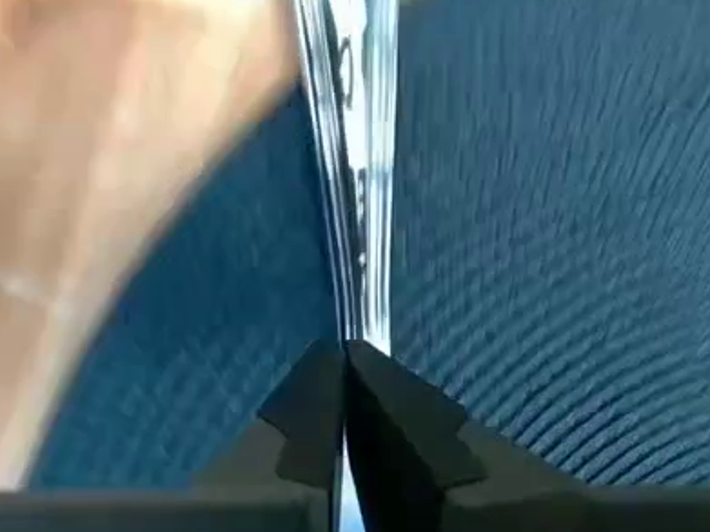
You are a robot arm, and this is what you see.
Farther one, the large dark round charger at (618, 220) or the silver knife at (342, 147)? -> The large dark round charger, I'd say.
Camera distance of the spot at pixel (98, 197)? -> Around 10.2 centimeters.
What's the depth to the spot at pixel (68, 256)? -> 10.2 centimeters.
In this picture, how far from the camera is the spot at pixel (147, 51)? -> Maybe 9.9 centimeters.
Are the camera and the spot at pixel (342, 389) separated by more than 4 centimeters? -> Yes
